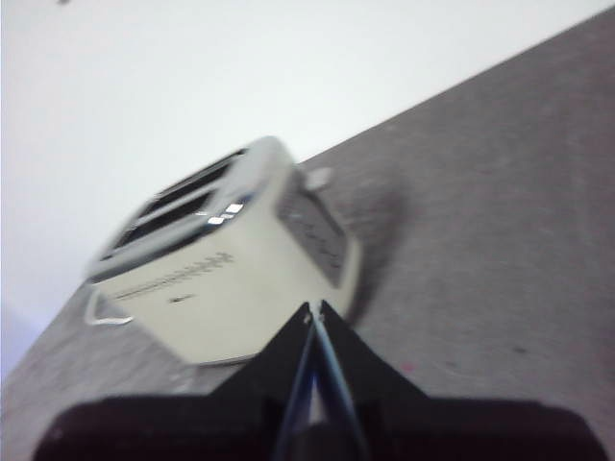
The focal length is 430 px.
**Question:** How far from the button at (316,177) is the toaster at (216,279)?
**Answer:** 5.3 inches

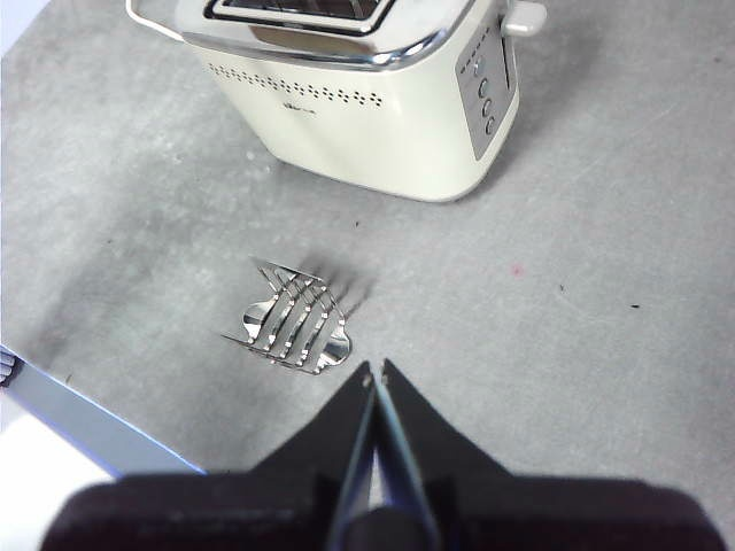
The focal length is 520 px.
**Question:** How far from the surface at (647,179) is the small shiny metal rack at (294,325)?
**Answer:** 12.8 inches

